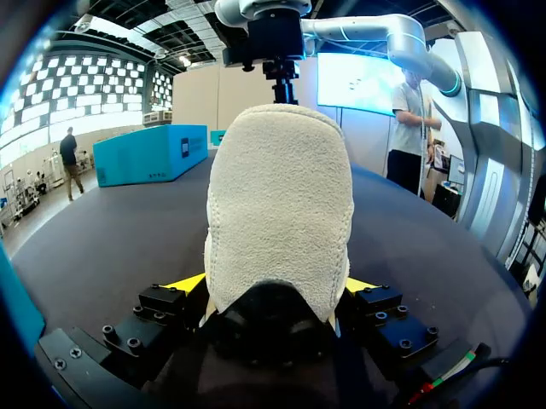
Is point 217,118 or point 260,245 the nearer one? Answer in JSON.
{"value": "point 260,245"}
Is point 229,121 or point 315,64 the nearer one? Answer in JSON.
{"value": "point 315,64"}
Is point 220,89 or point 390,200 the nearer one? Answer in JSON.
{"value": "point 390,200"}
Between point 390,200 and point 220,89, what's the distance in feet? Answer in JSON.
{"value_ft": 8}
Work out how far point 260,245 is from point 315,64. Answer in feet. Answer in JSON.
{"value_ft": 8}
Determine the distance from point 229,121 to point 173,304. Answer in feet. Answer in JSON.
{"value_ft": 8}
